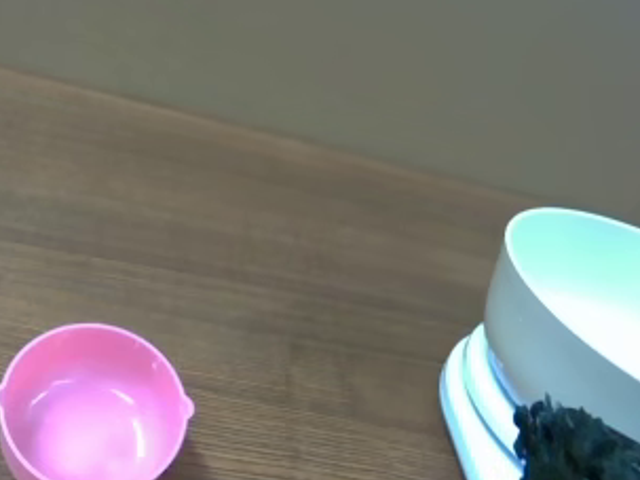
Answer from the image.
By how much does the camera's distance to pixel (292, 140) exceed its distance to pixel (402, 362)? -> 0.213m
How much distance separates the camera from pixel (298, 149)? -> 0.620m
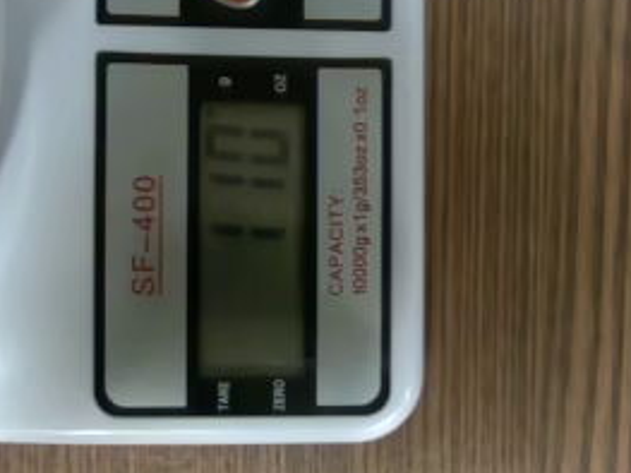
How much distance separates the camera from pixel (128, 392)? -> 0.145m
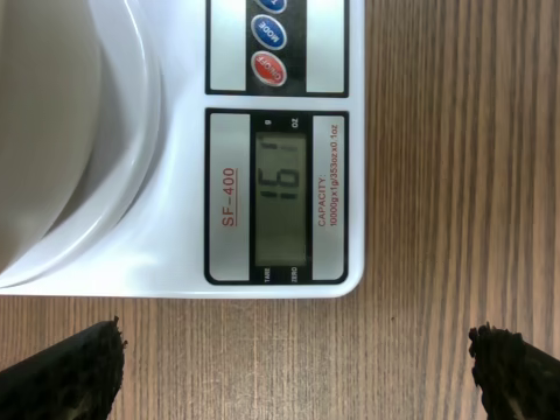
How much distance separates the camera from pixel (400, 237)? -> 0.160m
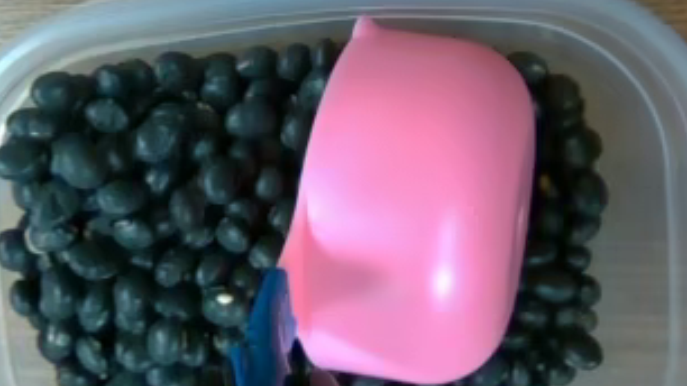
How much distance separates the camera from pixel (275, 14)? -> 0.143m
